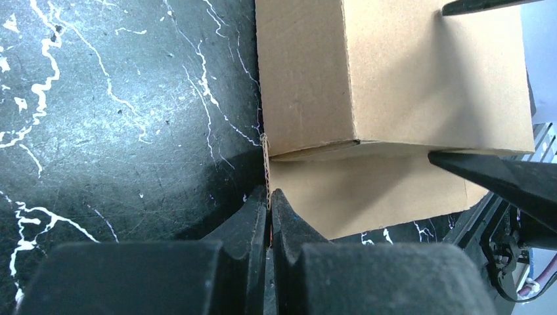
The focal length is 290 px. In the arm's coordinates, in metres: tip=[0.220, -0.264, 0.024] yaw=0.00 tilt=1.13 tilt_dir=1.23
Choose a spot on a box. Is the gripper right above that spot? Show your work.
Box: pixel (393, 80)
Where the gripper would land: (260, 194)
Error right in the picture ≈ 0.031 m
Error up in the picture ≈ 0.051 m
Picture right, in the arm's axes = (cos(yaw), sin(yaw)) = (cos(0.00), sin(0.00)) = (1.000, 0.000)
Picture up, in the arm's axes = (-sin(yaw), cos(yaw)) = (0.000, 1.000)
Move = error right * picture right + error up * picture up = 0.031 * (1.000, 0.000) + 0.051 * (0.000, 1.000) = (0.031, 0.051) m
New position = tip + move = (0.220, -0.264) + (0.031, 0.051) = (0.251, -0.213) m
Length of the move = sqrt(0.031^2 + 0.051^2) = 0.060 m
Lined up (within 0.02 m)? 0.060 >= 0.02, so no
